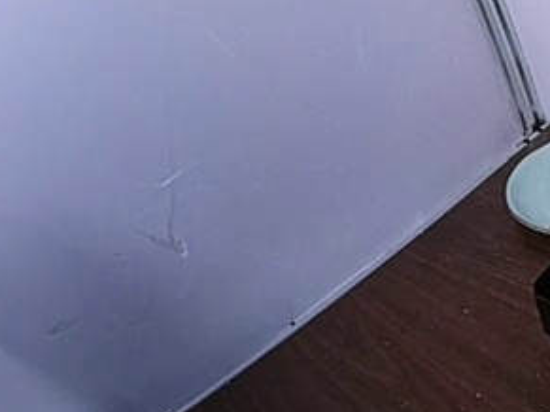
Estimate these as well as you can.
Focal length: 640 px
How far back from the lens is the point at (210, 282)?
0.743 m

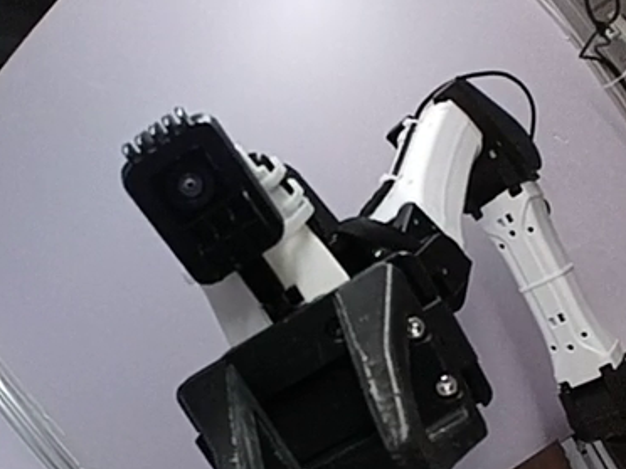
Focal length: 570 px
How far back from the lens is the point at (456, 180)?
0.415 m

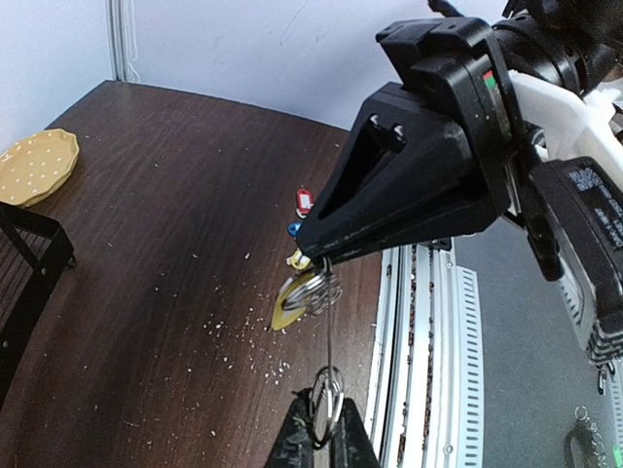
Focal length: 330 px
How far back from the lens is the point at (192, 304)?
0.361 m

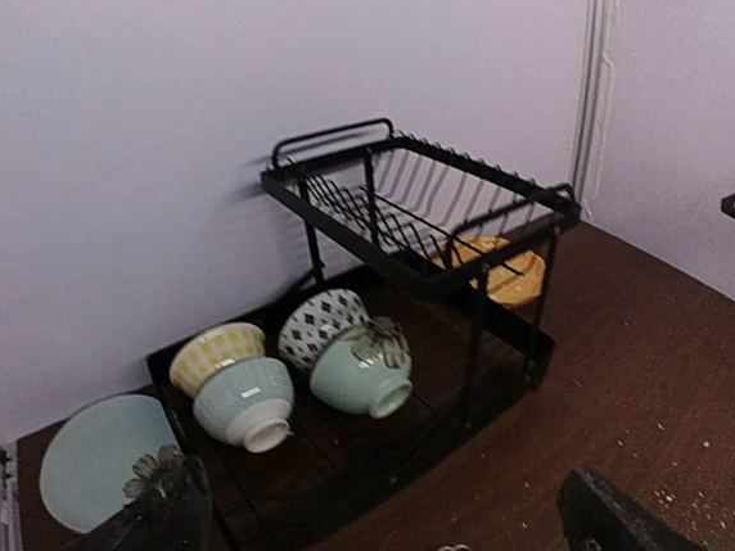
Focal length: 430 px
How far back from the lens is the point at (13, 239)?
0.365 m

